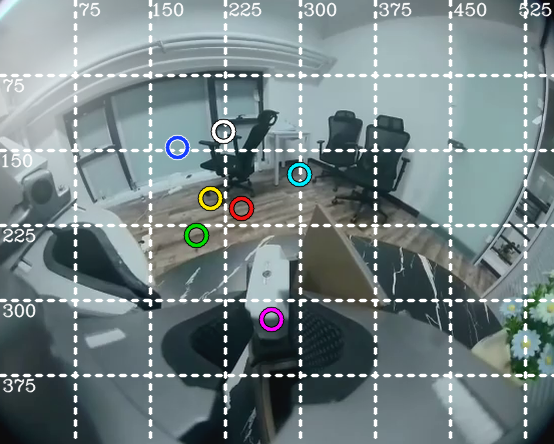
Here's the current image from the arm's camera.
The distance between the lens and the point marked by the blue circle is 2.1 m.
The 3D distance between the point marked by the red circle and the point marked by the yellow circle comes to 0.6 m.
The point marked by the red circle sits 1.7 m from the camera.
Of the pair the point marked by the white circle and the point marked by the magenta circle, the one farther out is the point marked by the white circle.
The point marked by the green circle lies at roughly 1.4 m from the camera.
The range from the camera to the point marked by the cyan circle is 2.6 m.
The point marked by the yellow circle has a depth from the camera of 2.0 m.
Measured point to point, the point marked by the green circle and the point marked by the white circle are 2.0 m apart.
